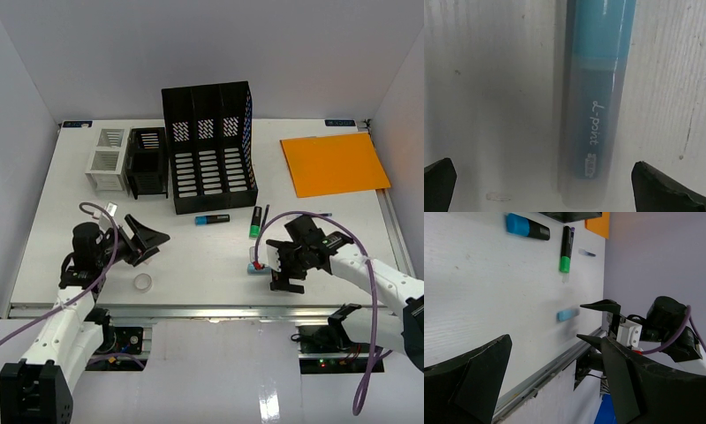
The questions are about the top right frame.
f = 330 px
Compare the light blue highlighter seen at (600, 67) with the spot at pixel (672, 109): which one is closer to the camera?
the light blue highlighter seen at (600, 67)
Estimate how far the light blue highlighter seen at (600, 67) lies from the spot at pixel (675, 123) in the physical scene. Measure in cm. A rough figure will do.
5 centimetres
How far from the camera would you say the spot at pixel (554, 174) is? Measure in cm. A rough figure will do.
17 centimetres
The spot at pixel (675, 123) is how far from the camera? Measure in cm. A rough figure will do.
17 centimetres
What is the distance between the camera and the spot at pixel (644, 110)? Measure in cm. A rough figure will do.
16 centimetres
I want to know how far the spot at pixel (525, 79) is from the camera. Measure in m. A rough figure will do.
0.15 metres
